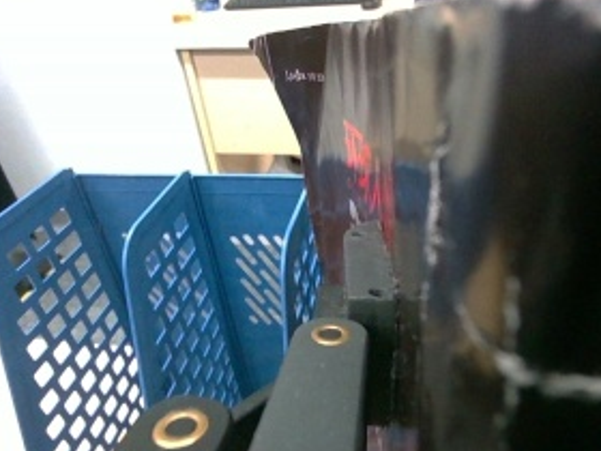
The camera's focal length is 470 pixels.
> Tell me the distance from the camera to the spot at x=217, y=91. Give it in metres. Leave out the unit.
1.5
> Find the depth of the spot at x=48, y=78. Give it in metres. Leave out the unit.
1.4
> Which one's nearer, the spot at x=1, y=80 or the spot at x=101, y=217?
spot at x=101, y=217
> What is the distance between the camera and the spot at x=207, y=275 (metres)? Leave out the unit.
0.3
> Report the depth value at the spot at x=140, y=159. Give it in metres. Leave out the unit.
1.6
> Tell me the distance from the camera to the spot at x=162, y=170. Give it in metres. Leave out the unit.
1.6
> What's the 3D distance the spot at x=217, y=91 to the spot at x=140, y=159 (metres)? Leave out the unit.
0.3
